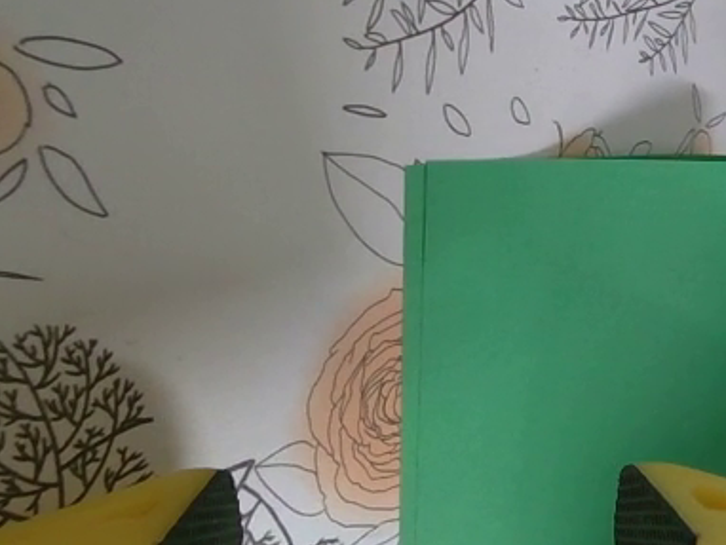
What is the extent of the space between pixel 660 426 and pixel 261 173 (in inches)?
4.31

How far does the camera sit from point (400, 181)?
0.117 metres

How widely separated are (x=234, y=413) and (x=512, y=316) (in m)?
0.054

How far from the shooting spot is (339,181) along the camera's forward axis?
11.0cm

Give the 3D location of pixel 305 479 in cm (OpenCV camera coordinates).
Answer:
(-0.9, 3.2, 11.6)

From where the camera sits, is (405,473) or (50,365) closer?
(50,365)

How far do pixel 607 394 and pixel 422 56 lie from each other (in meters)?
0.081

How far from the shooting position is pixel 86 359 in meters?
0.093

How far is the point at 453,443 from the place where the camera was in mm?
133

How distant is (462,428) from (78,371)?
68 millimetres

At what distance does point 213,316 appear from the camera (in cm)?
10.2

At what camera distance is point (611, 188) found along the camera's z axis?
0.141m

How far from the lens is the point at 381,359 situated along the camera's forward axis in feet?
0.397

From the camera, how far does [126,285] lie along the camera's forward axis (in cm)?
9.4

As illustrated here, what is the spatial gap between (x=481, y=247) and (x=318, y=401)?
0.127ft

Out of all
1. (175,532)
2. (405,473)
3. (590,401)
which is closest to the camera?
(175,532)

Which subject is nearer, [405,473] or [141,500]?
[141,500]

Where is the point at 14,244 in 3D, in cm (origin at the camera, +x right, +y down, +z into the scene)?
(-3.9, -0.3, 8.6)

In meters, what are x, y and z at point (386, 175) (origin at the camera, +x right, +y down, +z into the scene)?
(0.004, -0.015, 0.115)

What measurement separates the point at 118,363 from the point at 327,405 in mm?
34

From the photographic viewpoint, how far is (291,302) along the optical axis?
109 mm

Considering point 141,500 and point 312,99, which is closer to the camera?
point 141,500

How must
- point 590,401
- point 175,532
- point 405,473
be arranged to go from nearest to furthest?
point 175,532
point 405,473
point 590,401
